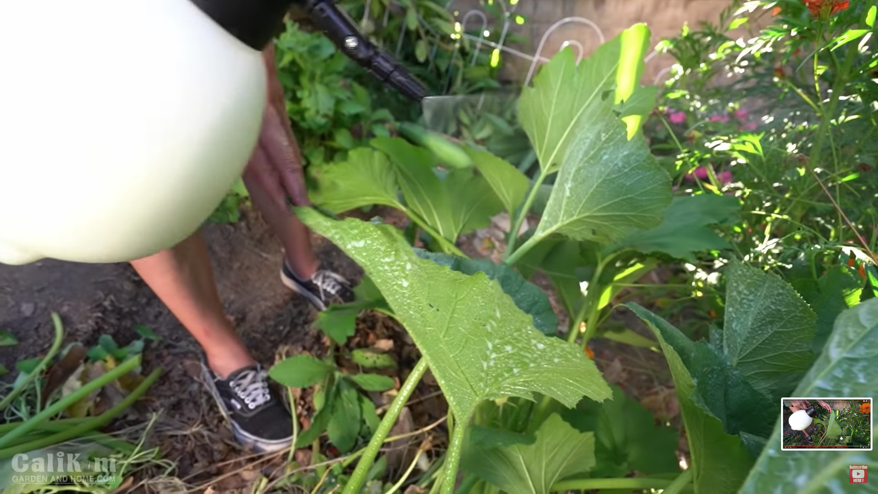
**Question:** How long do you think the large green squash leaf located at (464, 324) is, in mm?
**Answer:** The maximum extent of the large green squash leaf located at (464, 324) is roughly 309 mm.

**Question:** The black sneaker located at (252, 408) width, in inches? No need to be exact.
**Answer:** The black sneaker located at (252, 408) measures 4 in across.

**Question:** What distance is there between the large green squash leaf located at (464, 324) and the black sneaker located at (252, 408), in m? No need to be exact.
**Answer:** Going straight from the large green squash leaf located at (464, 324) to the black sneaker located at (252, 408) covers 0.74 m.

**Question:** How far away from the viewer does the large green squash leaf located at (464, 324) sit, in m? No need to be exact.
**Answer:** The camera sees the large green squash leaf located at (464, 324) at a depth of 0.59 m.

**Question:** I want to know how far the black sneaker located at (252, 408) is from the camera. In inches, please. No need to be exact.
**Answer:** The estimated depth of the black sneaker located at (252, 408) from the camera is 47 in.

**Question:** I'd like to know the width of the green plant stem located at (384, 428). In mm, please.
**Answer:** The breadth of the green plant stem located at (384, 428) is about 13 mm.

